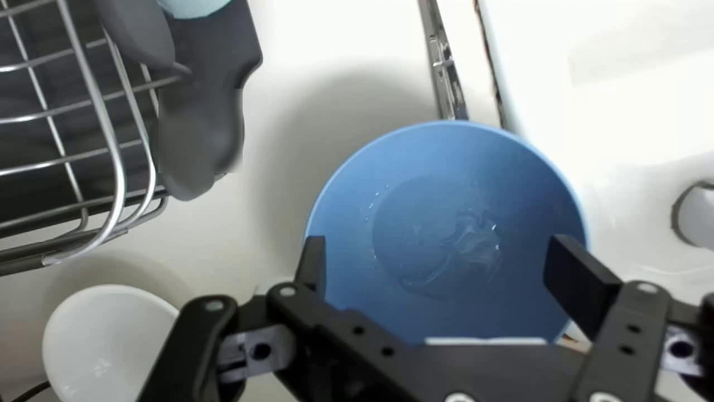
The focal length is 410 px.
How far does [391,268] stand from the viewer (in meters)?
0.271

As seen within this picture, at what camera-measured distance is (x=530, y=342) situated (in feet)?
0.322

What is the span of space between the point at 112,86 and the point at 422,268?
0.231 meters

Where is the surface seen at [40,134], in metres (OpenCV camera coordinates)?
(-0.209, -0.045, 0.270)

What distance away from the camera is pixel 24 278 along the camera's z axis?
0.345 meters

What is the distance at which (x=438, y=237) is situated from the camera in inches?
10.40

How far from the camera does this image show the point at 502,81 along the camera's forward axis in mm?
274

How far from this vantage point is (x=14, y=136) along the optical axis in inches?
10.64

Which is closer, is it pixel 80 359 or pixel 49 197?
pixel 49 197

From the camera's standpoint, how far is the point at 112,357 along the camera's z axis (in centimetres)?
33.7

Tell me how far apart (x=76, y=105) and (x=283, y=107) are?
13.0 cm

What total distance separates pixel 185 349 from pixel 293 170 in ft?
0.715

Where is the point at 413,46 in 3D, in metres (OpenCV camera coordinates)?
(0.036, -0.106, 0.276)

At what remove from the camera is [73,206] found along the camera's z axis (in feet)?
0.879

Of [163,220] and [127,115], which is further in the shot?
[163,220]

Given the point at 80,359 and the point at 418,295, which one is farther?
the point at 80,359

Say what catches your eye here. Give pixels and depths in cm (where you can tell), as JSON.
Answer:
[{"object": "blue bowl", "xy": [445, 162]}, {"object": "white bowl", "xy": [108, 340], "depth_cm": 33.3}, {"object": "dish rack", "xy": [83, 111], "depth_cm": 26.7}]

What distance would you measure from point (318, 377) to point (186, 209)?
25.4cm
